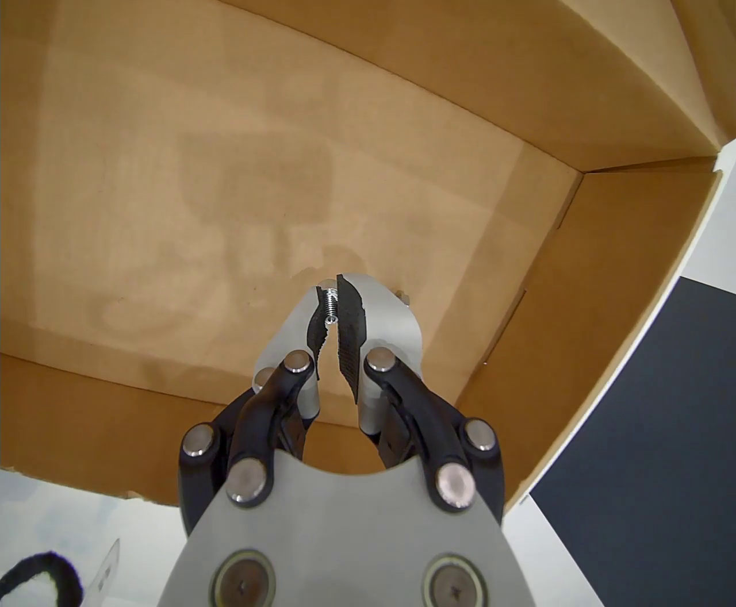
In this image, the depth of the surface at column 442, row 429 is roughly 2.7 inches.
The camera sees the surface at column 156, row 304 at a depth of 5.8 inches.
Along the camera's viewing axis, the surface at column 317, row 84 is 4.7 inches out.
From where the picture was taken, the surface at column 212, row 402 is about 6.7 inches away.
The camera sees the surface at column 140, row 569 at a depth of 9.3 inches.
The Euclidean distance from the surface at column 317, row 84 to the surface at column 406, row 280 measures 4.1 inches.
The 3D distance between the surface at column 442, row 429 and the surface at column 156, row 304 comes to 6.0 inches.
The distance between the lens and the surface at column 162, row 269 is 5.6 inches.
